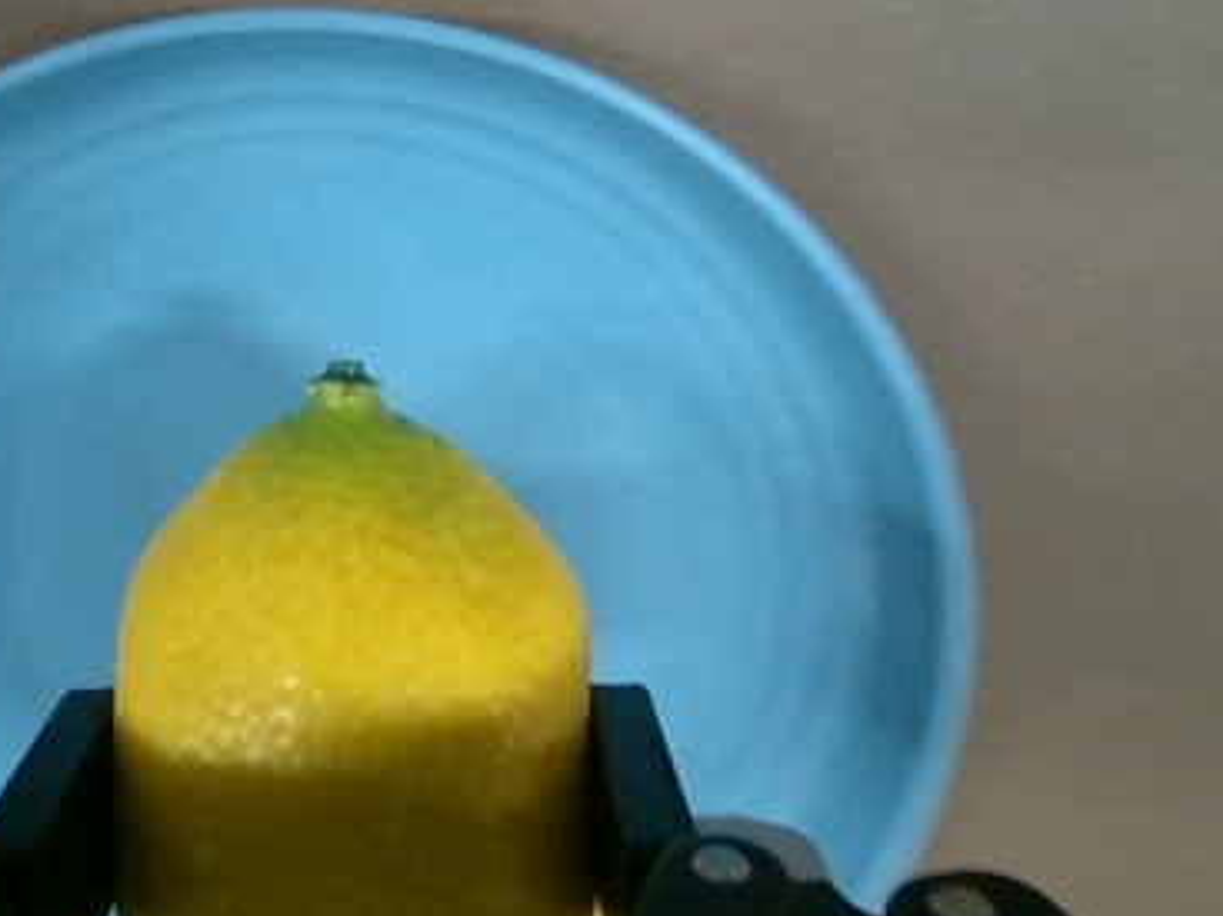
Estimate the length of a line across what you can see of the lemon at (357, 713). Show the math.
Real size ≈ 5.1 cm
Opposite edges: (114, 718), (584, 709)
Size in the image = sqrt((584 - 114)^2 + (718 - 709)^2) = 470 px
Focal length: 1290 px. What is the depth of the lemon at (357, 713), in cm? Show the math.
Depth = focal length * real size / size in the image = 1290 * 5.1 / 470 = 14.0 cm
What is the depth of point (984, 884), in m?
0.106
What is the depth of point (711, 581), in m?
0.204
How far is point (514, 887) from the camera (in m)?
0.133
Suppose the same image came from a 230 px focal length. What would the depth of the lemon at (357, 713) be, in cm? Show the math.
Depth = focal length * real size / size in the image = 230 * 5.1 / 470 = 2.5 cm
